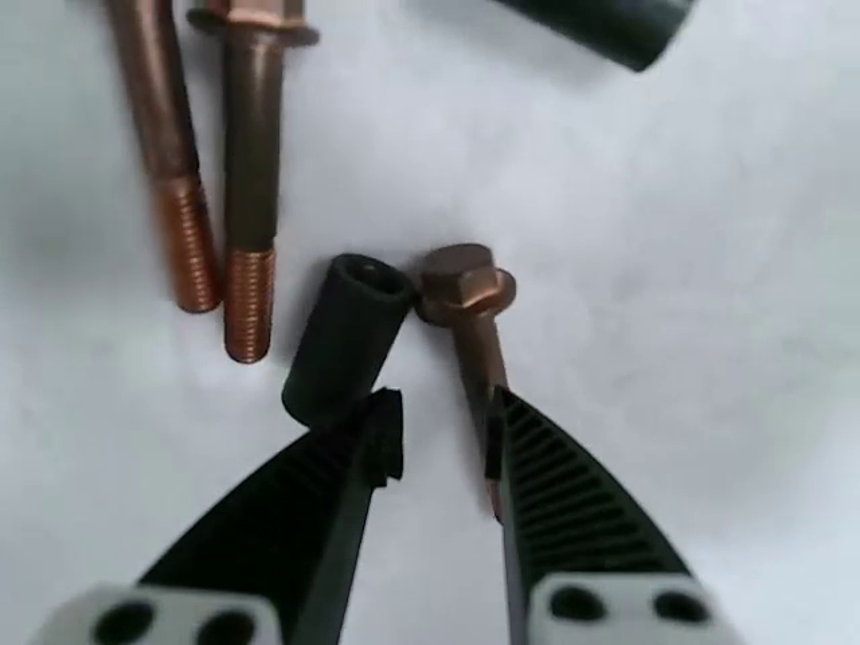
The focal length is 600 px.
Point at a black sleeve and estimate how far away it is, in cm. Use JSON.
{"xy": [347, 336], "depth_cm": 12.5}
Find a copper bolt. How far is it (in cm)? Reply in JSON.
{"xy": [465, 289], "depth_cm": 12.7}
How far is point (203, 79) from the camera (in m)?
0.118
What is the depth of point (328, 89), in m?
0.118
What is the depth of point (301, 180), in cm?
12.6
